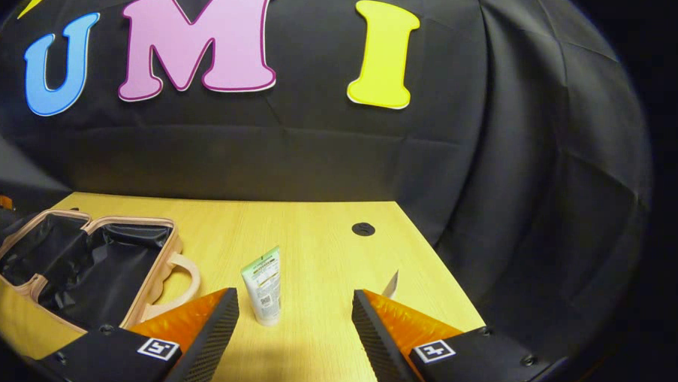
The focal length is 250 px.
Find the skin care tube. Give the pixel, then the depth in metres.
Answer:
(264, 284), 0.241 metres

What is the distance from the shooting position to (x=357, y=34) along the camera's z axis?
431 mm

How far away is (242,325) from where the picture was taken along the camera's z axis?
278mm

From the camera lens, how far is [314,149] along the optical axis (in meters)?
0.560

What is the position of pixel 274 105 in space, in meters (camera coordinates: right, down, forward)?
(-0.131, -0.207, 0.471)

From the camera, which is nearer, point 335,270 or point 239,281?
point 239,281

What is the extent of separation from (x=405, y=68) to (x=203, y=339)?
24.72 inches

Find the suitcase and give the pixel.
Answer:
(88,268)

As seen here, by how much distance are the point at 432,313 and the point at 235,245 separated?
1.319ft

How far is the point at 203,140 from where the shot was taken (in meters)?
0.471

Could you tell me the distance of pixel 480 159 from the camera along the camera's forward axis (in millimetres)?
662

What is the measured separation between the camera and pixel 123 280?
270mm

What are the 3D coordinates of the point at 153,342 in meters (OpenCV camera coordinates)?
(-0.066, 0.068, 0.054)

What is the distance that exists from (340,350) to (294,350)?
6.2 cm

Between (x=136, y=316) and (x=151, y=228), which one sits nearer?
(x=136, y=316)

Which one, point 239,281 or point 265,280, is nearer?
point 265,280

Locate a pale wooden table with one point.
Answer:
(306, 376)

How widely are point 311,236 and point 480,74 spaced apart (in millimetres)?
700

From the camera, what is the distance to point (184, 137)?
45.0 cm

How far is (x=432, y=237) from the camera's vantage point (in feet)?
2.696
